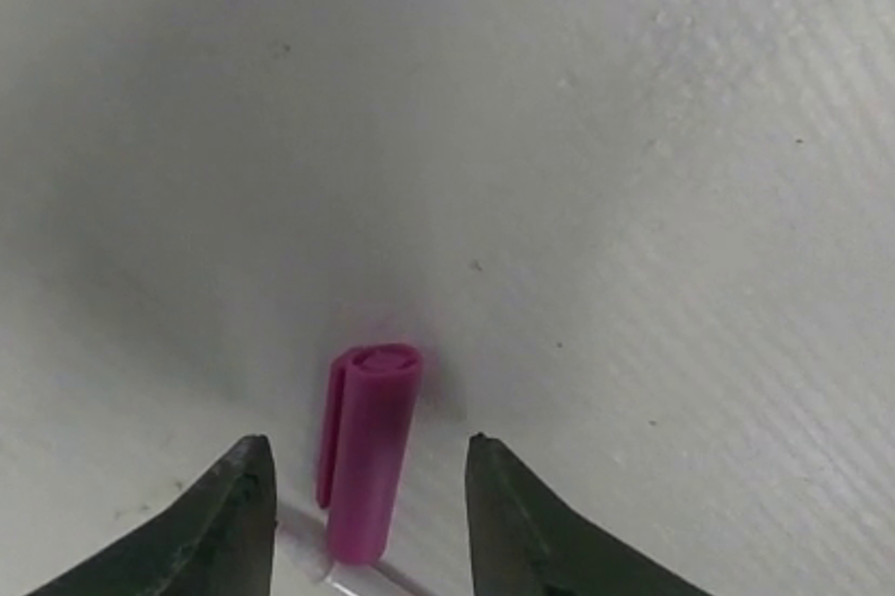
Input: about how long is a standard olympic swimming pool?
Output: 50 metres
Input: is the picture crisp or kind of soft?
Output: kind of soft and blurry
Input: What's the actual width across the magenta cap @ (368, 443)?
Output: Edge to edge, the magenta cap @ (368, 443) spans 1.5cm.
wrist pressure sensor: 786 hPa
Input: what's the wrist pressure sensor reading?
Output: it's reading 786 hPa.
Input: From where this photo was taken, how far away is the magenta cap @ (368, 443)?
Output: Looking through the camera, the magenta cap @ (368, 443) is about 15.4cm away.
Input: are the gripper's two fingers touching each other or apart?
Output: the two fingers are apart, with a gap between them.
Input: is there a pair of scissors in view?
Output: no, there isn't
